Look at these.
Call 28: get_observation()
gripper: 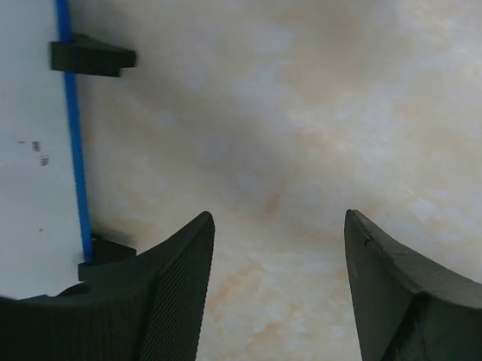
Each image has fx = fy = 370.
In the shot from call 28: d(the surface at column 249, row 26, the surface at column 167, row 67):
0.053 metres
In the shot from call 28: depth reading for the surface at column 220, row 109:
0.214 metres
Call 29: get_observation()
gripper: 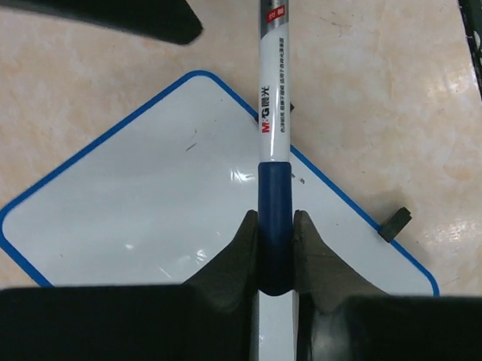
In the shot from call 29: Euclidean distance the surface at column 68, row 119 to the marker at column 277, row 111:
0.410 metres
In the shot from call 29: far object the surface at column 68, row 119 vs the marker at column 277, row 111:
the surface at column 68, row 119
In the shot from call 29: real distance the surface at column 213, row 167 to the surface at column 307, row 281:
0.235 metres
